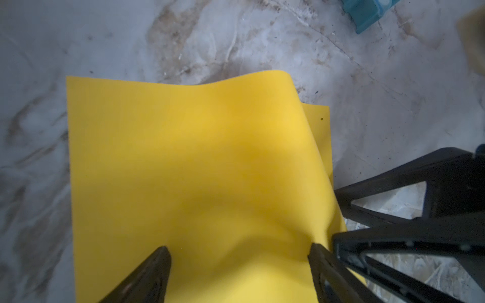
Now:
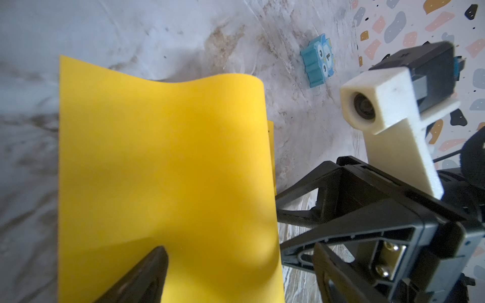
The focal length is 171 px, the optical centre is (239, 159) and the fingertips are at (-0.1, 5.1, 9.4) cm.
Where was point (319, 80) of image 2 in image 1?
[372, 16]
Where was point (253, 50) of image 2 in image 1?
[230, 16]
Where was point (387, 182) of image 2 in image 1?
out of view
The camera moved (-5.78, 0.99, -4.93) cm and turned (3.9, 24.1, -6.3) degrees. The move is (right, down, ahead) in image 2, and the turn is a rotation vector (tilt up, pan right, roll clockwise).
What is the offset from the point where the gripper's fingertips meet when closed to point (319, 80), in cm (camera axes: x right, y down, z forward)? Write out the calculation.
Match in image 1: (372, 16)
Lens distortion: small
Without the rotation = (372, 16) rotated by (-3.9, -24.1, 6.3) degrees = (288, 68)
Parallax in x = 288 − 319 = -31 px
Pixels from centre = 288 − 239 = 49 px
Depth = (focal length × move right − pixels from centre × move ahead) ÷ parallax = (171 × (-5.78) − 49 × (-4.93)) ÷ (-31) = (-988.38 − (-241.57)) ÷ (-31) = -746.81 ÷ (-31) = 24.1 cm
Right of the camera ≈ 11.5 cm
Down from the camera ≈ -10.4 cm
Offset = (right, down, depth) − fingertips = (11.5, -10.4, 24.1) − (-0.1, 5.1, 9.4) = (11.6, -15.5, 14.7) cm
Would closing now pinch that exact spot? no
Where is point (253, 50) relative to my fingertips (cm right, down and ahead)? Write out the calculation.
Match in image 1: (230, 16)
Lens distortion: small
Without the rotation = (230, 16) rotated by (-3.9, -24.1, 6.3) degrees = (171, 18)
Parallax in x = 171 − 253 = -82 px
Pixels from centre = 171 − 239 = -68 px
Depth = (focal length × move right − pixels from centre × move ahead) ÷ parallax = (171 × (-5.78) − (-68) × (-4.93)) ÷ (-82) = (-988.38 − 335.24) ÷ (-82) = -1323.62 ÷ (-82) = 16.1 cm
Right of the camera ≈ 1.4 cm
Down from the camera ≈ -9.6 cm
Offset = (right, down, depth) − fingertips = (1.4, -9.6, 16.1) − (-0.1, 5.1, 9.4) = (1.5, -14.7, 6.7) cm
Would closing now pinch that exact spot? no
